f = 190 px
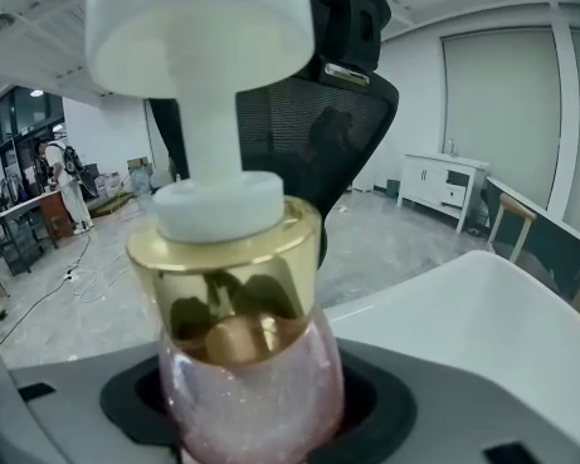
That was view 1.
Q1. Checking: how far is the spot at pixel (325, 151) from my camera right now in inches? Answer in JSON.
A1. {"answer_in": 14}

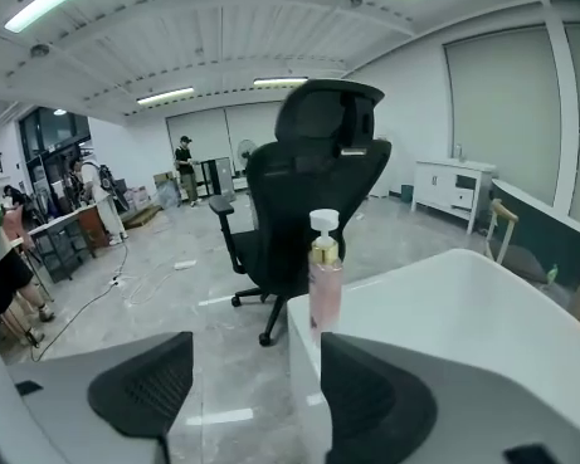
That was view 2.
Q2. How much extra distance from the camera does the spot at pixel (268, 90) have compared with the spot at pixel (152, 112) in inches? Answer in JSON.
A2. {"answer_in": 35}

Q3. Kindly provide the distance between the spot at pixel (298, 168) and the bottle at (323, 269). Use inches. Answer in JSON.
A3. {"answer_in": 12}

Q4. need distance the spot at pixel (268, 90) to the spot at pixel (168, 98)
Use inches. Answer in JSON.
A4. {"answer_in": 104}

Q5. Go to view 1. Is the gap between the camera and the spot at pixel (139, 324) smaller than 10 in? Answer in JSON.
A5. {"answer": false}

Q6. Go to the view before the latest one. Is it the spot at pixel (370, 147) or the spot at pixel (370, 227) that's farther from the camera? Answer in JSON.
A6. {"answer": "spot at pixel (370, 227)"}

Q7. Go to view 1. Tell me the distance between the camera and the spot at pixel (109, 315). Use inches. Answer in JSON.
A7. {"answer_in": 30}

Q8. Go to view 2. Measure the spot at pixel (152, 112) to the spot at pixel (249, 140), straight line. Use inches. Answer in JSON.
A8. {"answer_in": 108}

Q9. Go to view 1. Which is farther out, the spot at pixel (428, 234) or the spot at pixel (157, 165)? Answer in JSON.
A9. {"answer": "spot at pixel (157, 165)"}

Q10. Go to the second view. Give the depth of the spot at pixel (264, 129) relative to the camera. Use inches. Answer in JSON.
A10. {"answer_in": 196}

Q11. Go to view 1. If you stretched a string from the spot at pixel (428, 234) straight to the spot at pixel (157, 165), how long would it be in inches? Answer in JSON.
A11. {"answer_in": 215}

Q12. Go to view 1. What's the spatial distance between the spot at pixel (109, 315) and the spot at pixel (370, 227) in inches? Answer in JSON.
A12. {"answer_in": 90}

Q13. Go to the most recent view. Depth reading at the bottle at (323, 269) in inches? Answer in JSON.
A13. {"answer_in": 10}

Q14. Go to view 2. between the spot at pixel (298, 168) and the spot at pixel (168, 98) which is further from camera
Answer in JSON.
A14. {"answer": "spot at pixel (168, 98)"}

